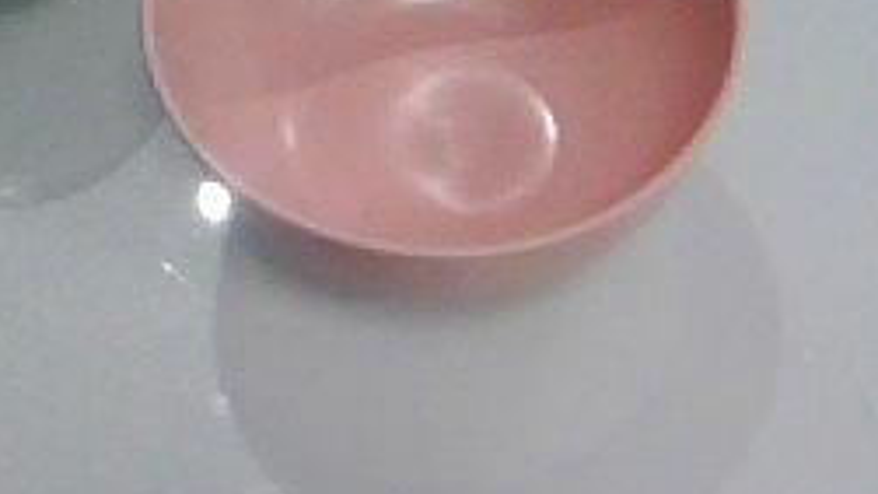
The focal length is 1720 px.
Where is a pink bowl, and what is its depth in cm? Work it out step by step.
Position in the image: (442, 12)
Endpoints: (145, 21), (739, 21)
Apparent size = 739 - 145 = 594 px
Physical size ~ 13.4 cm
Depth = focal length * physical size / apparent size = 1720 * 13.4 / 594 = 38.8 cm
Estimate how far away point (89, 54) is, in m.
0.447
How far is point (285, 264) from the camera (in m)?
0.422
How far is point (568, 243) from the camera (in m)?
0.356
